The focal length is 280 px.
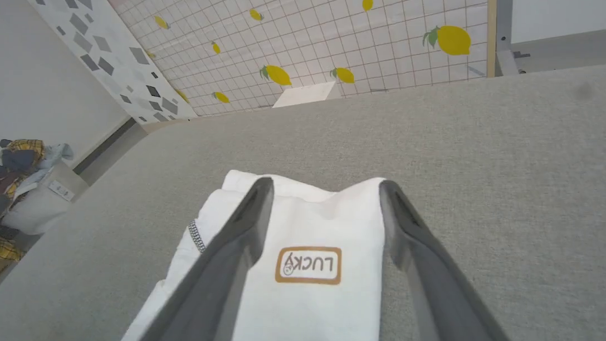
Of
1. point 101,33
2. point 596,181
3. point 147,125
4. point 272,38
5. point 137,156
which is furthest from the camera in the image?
point 147,125

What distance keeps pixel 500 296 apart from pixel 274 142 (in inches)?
11.54

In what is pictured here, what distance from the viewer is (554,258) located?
154 mm

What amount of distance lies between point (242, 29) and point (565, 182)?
996 millimetres

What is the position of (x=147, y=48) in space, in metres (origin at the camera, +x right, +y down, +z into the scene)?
(-0.672, -0.529, 1.189)

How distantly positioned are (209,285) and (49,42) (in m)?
2.30

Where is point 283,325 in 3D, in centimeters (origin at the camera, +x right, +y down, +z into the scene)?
(-1.1, 9.4, 16.9)

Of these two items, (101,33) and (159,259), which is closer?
(159,259)

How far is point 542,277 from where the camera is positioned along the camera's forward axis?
0.492 feet

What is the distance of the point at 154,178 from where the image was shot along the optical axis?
1.466 feet

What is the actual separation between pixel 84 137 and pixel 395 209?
228.6cm

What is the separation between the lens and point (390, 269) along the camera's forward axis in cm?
19.2

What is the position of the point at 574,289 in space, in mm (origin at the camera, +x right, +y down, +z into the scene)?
(150, 66, 140)

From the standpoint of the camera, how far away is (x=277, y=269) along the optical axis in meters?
0.18

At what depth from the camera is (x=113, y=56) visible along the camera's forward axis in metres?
1.31

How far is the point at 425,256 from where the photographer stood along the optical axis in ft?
0.24

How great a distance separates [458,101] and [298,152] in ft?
0.62

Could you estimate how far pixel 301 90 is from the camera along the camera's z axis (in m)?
1.02

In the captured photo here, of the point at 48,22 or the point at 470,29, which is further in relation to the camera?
the point at 48,22

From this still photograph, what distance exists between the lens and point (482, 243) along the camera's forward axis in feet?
0.58

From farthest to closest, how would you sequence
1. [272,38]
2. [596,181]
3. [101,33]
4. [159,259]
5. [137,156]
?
[101,33] > [272,38] > [137,156] > [159,259] > [596,181]

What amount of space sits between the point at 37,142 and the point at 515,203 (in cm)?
174.7

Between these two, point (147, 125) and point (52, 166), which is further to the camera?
point (147, 125)
